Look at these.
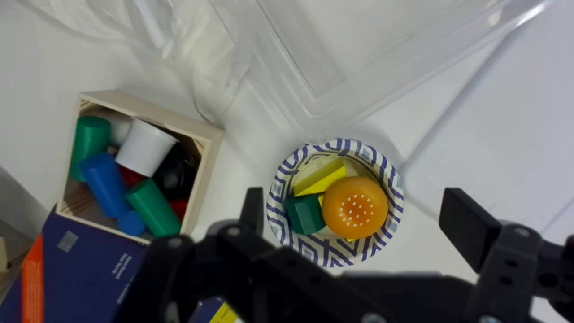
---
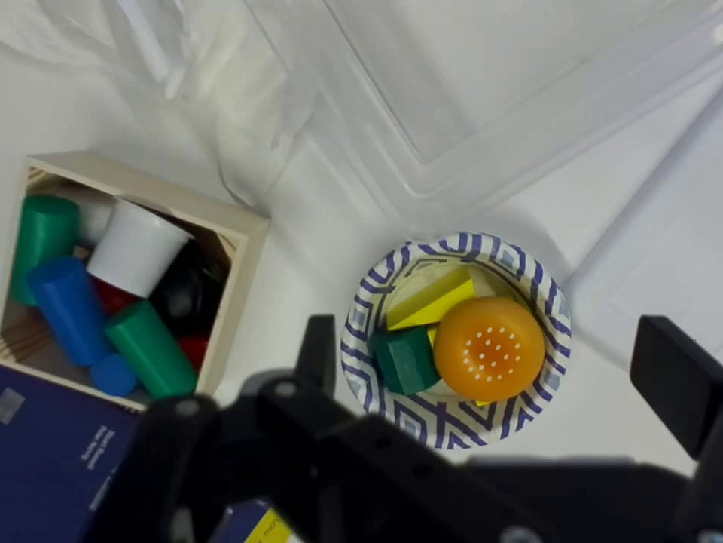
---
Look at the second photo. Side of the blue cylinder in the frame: left.
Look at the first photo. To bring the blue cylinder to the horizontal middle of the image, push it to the right.
